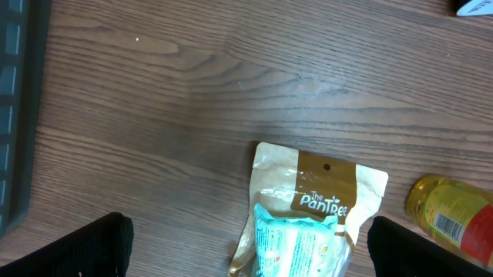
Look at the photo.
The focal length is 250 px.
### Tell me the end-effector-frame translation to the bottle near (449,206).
18.7cm to the right, then 8.4cm down, then 10.7cm forward

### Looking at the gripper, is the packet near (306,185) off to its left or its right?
right

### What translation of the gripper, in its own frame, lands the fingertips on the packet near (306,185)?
5.9cm to the right, then 7.5cm down, then 12.9cm forward

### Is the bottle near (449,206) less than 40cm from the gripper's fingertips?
yes

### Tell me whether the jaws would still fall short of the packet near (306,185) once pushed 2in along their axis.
yes

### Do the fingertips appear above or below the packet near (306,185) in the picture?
below

